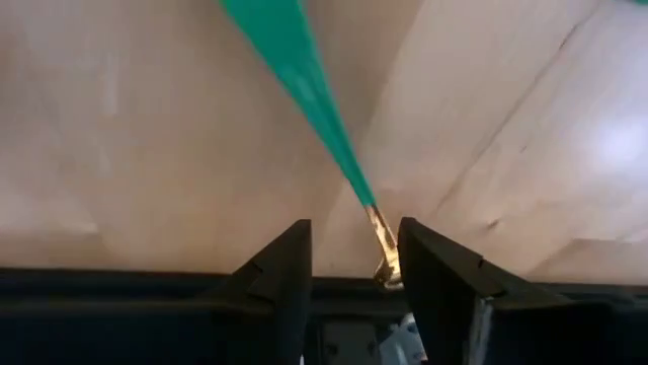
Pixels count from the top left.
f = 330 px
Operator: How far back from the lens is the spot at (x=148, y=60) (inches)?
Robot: 3.2 in.
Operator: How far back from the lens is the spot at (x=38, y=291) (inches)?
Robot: 5.3 in.
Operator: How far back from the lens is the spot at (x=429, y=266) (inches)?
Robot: 3.1 in.
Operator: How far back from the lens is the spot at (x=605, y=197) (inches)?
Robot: 5.6 in.
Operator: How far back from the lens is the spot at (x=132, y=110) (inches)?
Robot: 3.6 in.
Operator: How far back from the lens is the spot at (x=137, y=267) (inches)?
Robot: 5.6 in.
